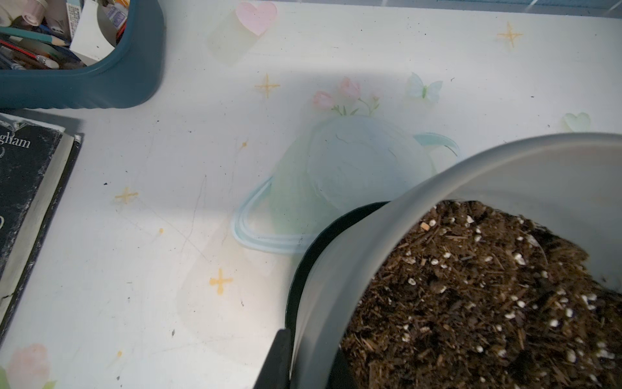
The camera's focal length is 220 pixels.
Operator: What is the forward (approach-axis) distance from the jaw tips to the worn black book?
Robot: Around 6.0 inches
Operator: If the end effector should aim straight at the worn black book, what in-plane move is needed?
Robot: Left by 10.0 inches and up by 1.4 inches
